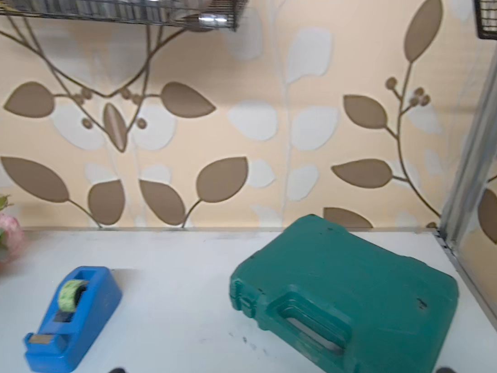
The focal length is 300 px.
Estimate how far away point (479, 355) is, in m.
0.37
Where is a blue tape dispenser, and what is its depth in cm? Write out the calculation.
Pixel: (88, 293)
Edge pixels: (49, 306), (96, 337)
Span in the image = √((96 − 49)² + (337 − 306)²) = 56 px
Real span ≈ 6.6 cm
Distance = focal length × real span ÷ span in the image = 300 × 6.6 ÷ 56 = 35.4 cm
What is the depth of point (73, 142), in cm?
51.4
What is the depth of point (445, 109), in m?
0.49
